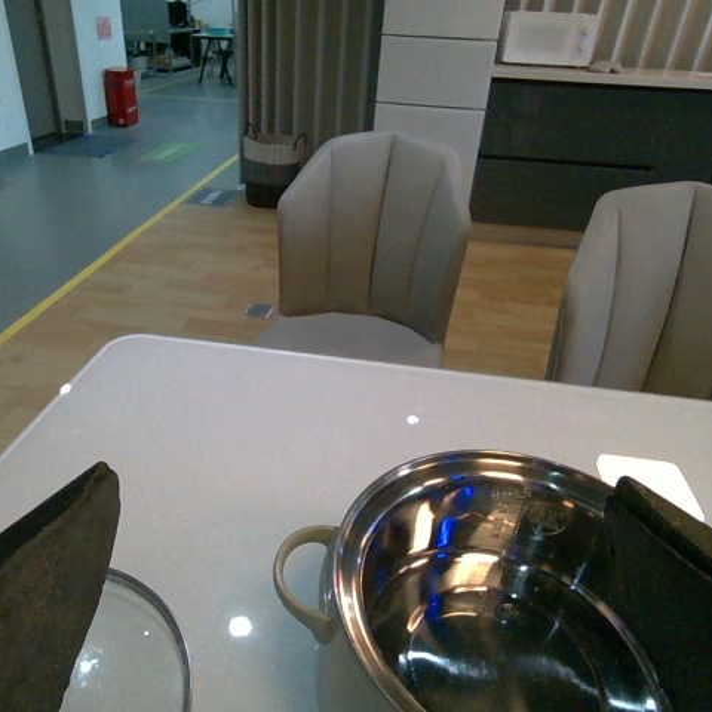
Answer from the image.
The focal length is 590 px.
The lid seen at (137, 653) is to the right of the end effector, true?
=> no
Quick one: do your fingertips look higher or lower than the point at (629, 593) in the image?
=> higher
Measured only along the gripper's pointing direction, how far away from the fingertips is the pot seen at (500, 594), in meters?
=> 0.213 m
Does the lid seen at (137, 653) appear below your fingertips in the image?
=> yes
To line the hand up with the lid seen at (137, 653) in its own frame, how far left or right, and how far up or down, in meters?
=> left 0.134 m and down 0.338 m
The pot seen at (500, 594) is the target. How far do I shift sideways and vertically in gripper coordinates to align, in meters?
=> right 0.135 m and down 0.293 m
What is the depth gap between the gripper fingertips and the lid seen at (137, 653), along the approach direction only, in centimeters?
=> 19.6 cm
